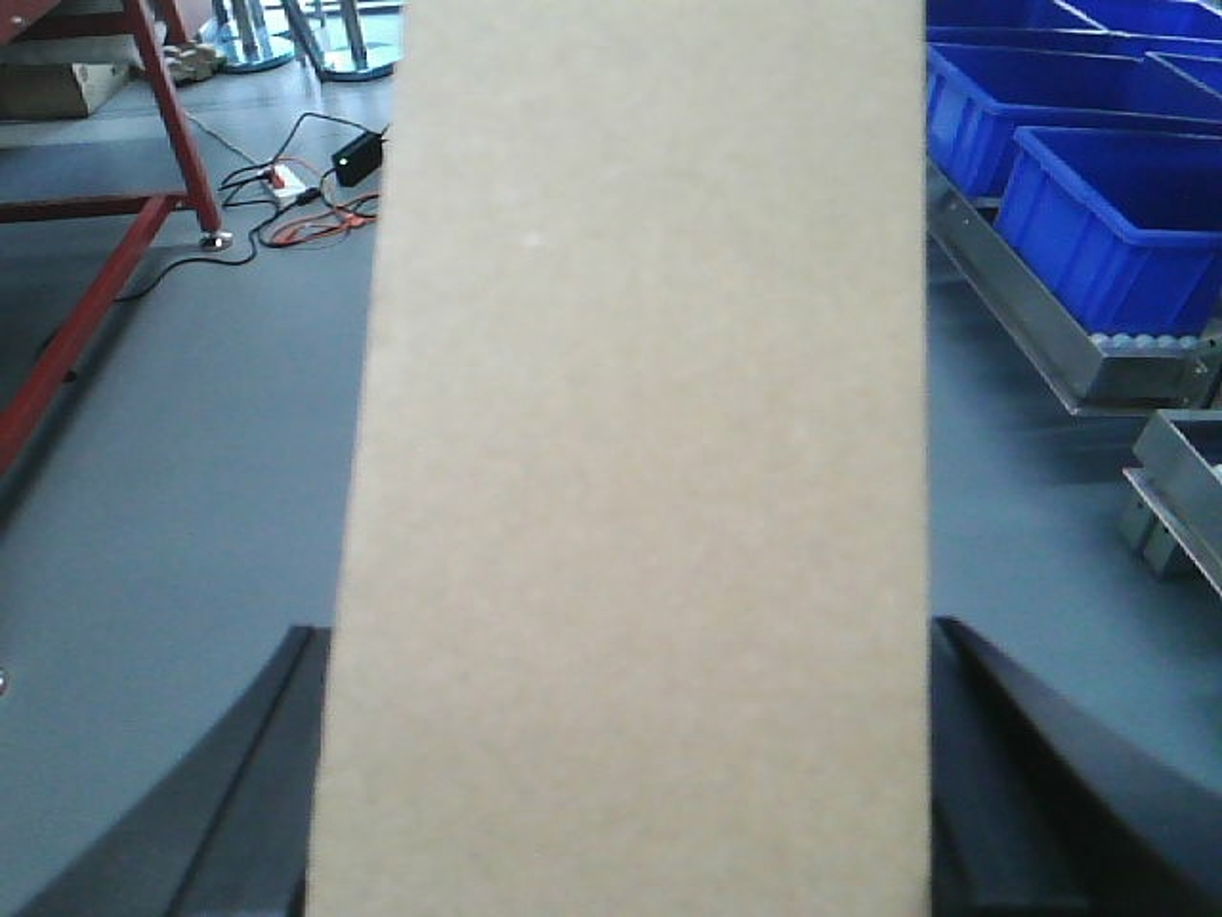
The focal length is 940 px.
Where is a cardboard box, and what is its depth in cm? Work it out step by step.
Pixel: (640, 440)
Endpoints: (356, 458), (925, 458)
Apparent size = 925 − 356 = 569 px
Physical size ≈ 4.8 cm
Depth = focal length × physical size ÷ apparent size = 940 × 4.8 ÷ 569 = 7.9 cm
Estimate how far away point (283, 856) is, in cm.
7.2
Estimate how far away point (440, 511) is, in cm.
7.9
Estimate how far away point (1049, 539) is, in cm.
109.0
